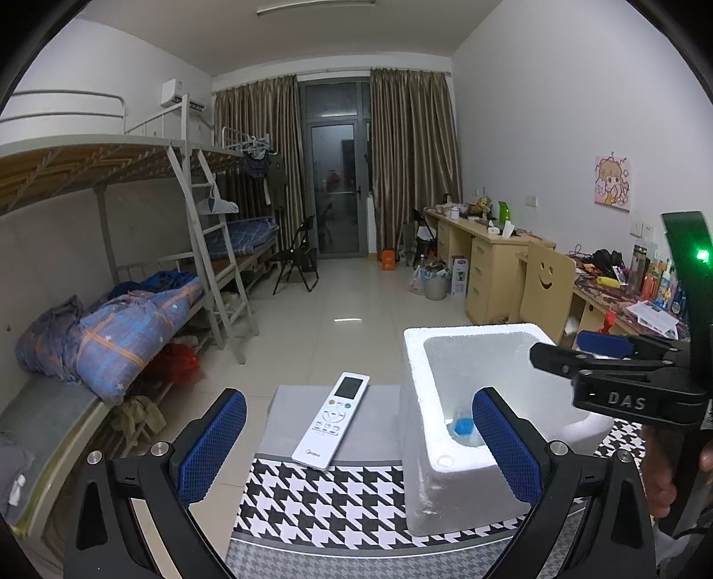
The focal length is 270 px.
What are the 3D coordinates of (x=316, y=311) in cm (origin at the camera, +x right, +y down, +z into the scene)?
(-37.6, 1.7, 241.7)

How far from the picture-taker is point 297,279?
322.3cm

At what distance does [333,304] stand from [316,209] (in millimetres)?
1827

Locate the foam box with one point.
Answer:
(423,462)

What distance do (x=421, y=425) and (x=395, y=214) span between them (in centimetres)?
358.1

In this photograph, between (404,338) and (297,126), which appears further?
(297,126)

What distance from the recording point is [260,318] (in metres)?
2.33

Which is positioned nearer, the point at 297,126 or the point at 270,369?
the point at 270,369

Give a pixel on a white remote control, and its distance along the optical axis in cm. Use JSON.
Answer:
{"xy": [331, 421], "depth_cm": 36.1}

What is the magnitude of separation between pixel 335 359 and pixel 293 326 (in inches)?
23.06

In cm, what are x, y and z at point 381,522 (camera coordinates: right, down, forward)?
(2.5, 23.6, 23.7)

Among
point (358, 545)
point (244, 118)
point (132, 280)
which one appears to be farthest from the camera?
point (244, 118)

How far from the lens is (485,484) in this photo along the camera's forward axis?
0.507 feet

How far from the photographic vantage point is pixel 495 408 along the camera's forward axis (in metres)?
0.09

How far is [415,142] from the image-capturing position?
309.2 cm

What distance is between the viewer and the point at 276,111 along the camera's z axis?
2842 mm

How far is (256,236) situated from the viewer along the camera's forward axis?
116.25 inches

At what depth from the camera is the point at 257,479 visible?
0.29 meters

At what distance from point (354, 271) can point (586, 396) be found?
3.30 metres
